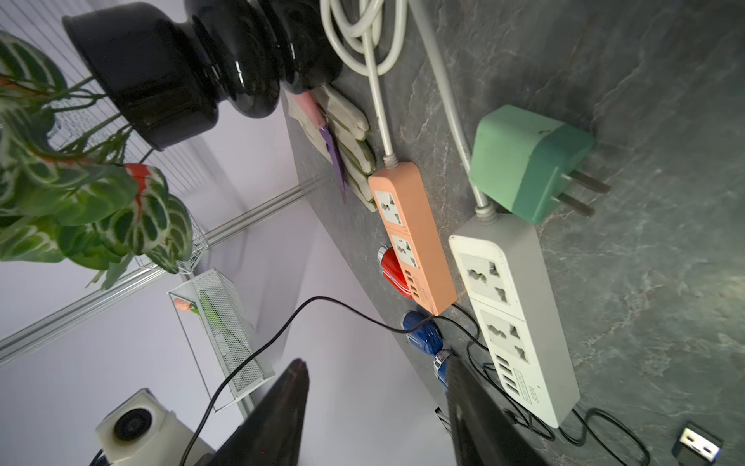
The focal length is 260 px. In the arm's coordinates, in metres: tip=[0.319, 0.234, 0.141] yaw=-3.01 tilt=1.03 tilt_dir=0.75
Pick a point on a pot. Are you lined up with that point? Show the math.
Pot: at (173, 81)
Spot straight below the gripper: (576, 199)
Gap right in the image ≈ -0.230 m
Gap up in the image ≈ 0.004 m
Image right, in the arm's axes = (cos(yaw), sin(yaw)) = (cos(-3.01), sin(-3.01)) = (-0.991, -0.131)
Image up, in the arm's axes = (-sin(yaw), cos(yaw)) = (0.131, -0.991)
Move = gap right · image right + gap up · image up = -0.230 · (-0.991, -0.131) + 0.004 · (0.131, -0.991) = (0.228, 0.026) m
New position = tip + move = (0.319, 0.234) + (0.228, 0.026) = (0.547, 0.260) m
Distance to move = √(0.228² + 0.026²) = 0.229 m
Lined up (within 0.02 m)? 0.229 ≥ 0.02, so no
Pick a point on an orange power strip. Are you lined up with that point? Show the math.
Orange power strip: at (411, 238)
Spot straight below the gripper: (576, 199)
Gap right in the image ≈ -0.076 m
Gap up in the image ≈ -0.105 m
Image right, in the arm's axes = (cos(yaw), sin(yaw)) = (cos(-3.01), sin(-3.01)) = (-0.991, -0.131)
Image up, in the arm's axes = (-sin(yaw), cos(yaw)) = (0.131, -0.991)
Move = gap right · image right + gap up · image up = -0.076 · (-0.991, -0.131) + (-0.105) · (0.131, -0.991) = (0.062, 0.114) m
New position = tip + move = (0.319, 0.234) + (0.062, 0.114) = (0.381, 0.348) m
Distance to move = √(0.062² + 0.114²) = 0.130 m
Lined up (within 0.02 m)? 0.130 ≥ 0.02, so no
